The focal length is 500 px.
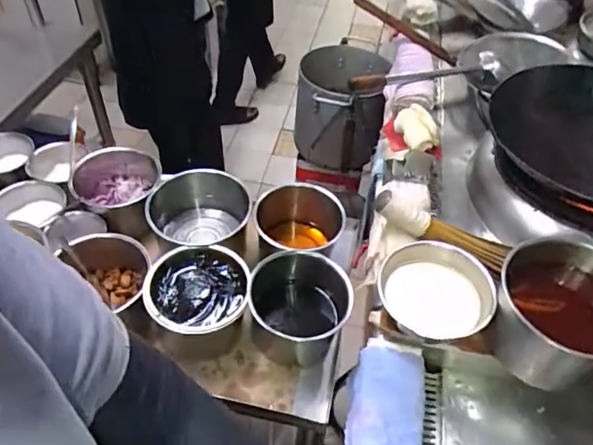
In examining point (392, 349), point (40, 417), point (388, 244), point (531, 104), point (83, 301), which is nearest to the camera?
point (40, 417)

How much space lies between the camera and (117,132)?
2.014 metres

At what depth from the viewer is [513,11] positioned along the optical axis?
1569 millimetres

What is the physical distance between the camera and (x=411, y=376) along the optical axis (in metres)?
0.730

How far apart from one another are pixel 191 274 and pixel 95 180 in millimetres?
335

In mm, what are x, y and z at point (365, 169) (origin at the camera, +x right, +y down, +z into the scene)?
(246, -191, 1781)

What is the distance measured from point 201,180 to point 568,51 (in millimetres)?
1134

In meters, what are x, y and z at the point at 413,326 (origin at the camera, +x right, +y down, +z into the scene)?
(0.174, 0.156, 0.742)

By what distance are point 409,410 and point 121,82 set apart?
1.827 meters

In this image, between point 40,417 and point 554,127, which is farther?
point 554,127

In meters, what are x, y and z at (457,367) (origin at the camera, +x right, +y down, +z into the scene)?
(0.267, 0.242, 0.827)

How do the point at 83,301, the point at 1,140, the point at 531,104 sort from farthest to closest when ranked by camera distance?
1. the point at 531,104
2. the point at 1,140
3. the point at 83,301

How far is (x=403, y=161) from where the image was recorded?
104.6cm

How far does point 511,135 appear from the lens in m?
1.188

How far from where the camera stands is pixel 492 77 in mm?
1358

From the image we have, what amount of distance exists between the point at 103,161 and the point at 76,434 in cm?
81.3

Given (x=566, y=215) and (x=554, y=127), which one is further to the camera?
(x=554, y=127)

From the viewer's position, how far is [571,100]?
44.51 inches

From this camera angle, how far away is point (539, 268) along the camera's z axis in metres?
0.767

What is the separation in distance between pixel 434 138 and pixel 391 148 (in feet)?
0.308

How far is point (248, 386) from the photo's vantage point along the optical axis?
2.463ft

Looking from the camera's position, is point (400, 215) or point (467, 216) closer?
point (400, 215)

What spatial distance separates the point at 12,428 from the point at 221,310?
0.543m
